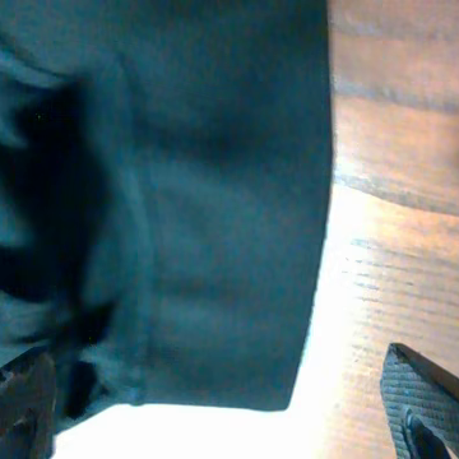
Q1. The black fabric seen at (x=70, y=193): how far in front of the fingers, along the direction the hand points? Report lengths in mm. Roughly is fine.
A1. approximately 69 millimetres

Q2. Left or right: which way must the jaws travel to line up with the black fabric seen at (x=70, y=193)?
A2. left

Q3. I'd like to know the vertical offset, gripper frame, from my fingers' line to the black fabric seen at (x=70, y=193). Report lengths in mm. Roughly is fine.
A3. 20 millimetres up

